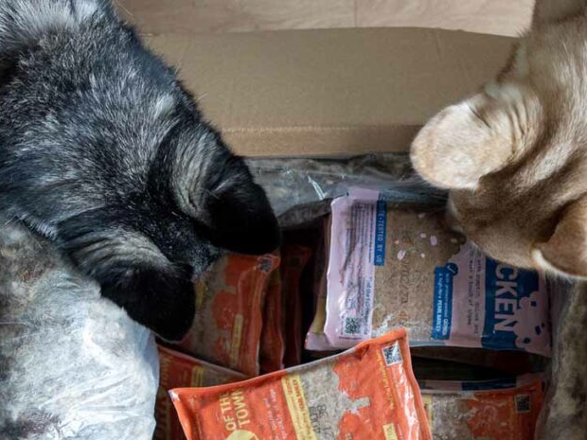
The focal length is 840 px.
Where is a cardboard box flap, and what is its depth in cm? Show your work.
Position in the image: (329, 83)
Opposite edges: (192, 89), (494, 75)
Apparent size = sqrt((494 - 192)^2 + (89 - 75)^2) = 302 px
True size: about 23.1 cm
Depth = focal length * true size / apparent size = 840 * 23.1 / 302 = 64.3 cm
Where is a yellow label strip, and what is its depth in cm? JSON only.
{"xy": [298, 413], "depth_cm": 65.3}
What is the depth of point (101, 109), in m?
0.58
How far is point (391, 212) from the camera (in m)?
0.69
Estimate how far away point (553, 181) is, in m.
0.53
